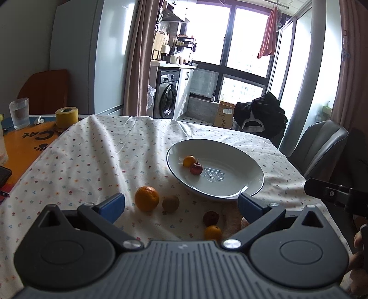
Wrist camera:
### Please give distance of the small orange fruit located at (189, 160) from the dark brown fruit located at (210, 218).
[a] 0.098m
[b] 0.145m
[b] 0.145m

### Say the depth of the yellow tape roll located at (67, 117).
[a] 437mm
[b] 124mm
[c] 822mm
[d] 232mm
[a] 437mm

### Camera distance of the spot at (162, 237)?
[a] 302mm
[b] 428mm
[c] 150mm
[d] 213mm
[d] 213mm

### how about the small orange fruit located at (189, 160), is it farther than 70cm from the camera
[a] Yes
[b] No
[b] No

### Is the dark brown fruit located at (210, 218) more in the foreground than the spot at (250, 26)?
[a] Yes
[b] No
[a] Yes

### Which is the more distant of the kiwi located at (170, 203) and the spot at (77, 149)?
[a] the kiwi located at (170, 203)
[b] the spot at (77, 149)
[b] the spot at (77, 149)

